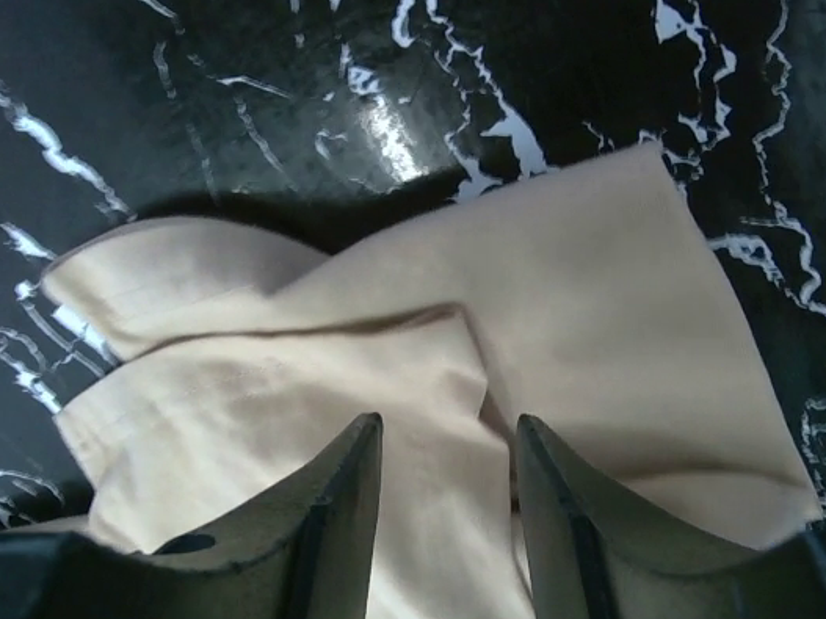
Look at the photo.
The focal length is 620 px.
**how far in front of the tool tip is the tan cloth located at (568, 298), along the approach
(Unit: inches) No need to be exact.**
Approximately 1 in.

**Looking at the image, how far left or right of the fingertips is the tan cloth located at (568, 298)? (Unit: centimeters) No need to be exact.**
Roughly 3 cm to the right for the tan cloth located at (568, 298).

